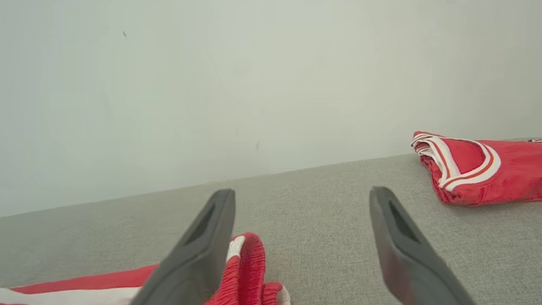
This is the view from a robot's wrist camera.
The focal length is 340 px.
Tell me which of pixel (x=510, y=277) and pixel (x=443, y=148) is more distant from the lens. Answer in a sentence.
Depth comparison of pixel (x=510, y=277) and pixel (x=443, y=148): the farther is pixel (x=443, y=148).
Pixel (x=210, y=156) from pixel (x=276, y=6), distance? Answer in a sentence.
As the crow flies, pixel (x=210, y=156) to pixel (x=276, y=6) is 12.3 inches.
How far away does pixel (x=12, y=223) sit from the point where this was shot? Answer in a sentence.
From where the picture was taken, pixel (x=12, y=223) is about 20.6 inches away.
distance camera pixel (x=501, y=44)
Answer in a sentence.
Relative to the camera, pixel (x=501, y=44) sits at a depth of 22.9 inches.
